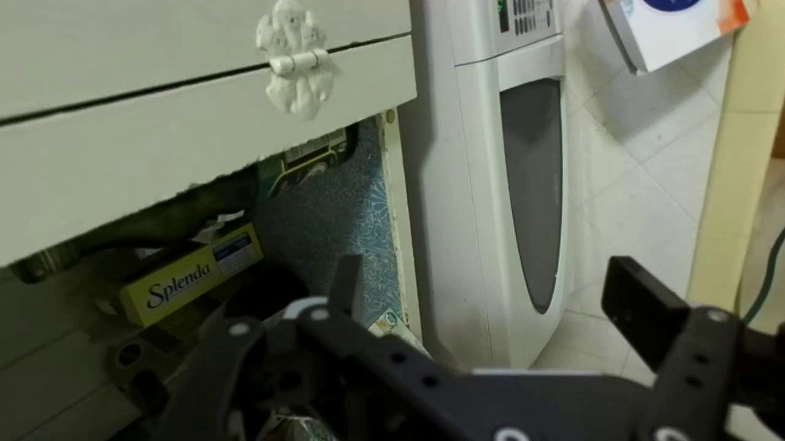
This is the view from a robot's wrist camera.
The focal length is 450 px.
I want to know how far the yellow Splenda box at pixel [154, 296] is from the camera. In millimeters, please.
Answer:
about 436 millimeters
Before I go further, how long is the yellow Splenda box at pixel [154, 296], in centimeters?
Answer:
about 15.1 centimeters
